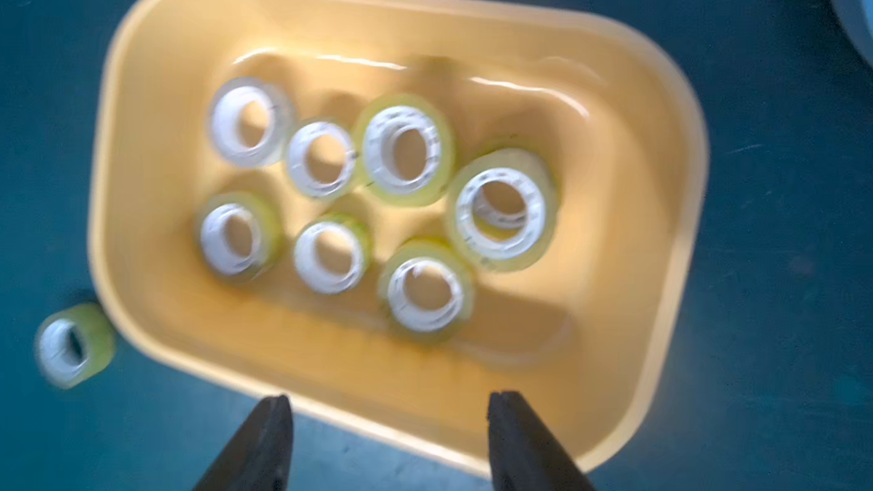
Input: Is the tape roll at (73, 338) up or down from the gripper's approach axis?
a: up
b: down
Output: b
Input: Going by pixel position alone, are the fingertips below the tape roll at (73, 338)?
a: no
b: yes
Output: b
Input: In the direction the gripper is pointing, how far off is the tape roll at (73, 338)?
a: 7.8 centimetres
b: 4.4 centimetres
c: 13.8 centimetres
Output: c
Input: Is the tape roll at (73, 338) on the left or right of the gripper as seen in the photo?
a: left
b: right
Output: a
